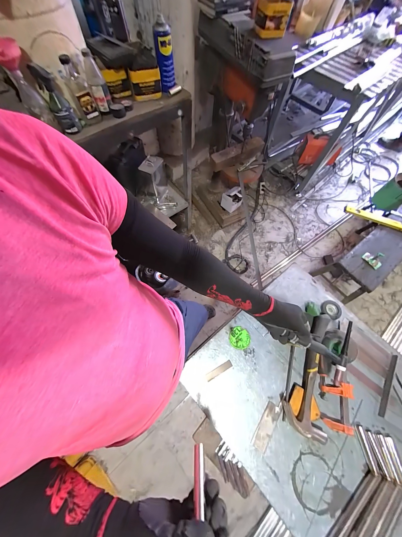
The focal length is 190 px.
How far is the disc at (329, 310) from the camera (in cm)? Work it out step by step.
Opposite edges: (320, 310), (341, 310)
Physical size ≈ 7.0 cm
Size in the image = 341 - 320 = 21 px
Distance from the camera = focal length * physical size / size in the image = 190 * 7.0 / 21 = 63.3 cm
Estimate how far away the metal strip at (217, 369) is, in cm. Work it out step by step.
Opposite edges: (206, 379), (231, 362)
Physical size ≈ 8.8 cm
Size in the image = sqrt((231 - 206)^2 + (379 - 362)^2) = 30 px
Distance from the camera = focal length * physical size / size in the image = 190 * 8.8 / 30 = 55.7 cm
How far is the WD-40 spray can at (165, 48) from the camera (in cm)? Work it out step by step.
Opposite edges: (160, 14), (168, 92)
Physical size ≈ 30.1 cm
Size in the image = sqrt((168 - 160)^2 + (92 - 14)^2) = 78 px
Distance from the camera = focal length * physical size / size in the image = 190 * 30.1 / 78 = 73.3 cm
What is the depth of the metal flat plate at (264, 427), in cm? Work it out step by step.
Opposite edges: (275, 404), (256, 449)
Physical size ≈ 12.8 cm
Size in the image = sqrt((275 - 256)^2 + (449 - 404)^2) = 49 px
Distance from the camera = focal length * physical size / size in the image = 190 * 12.8 / 49 = 49.6 cm
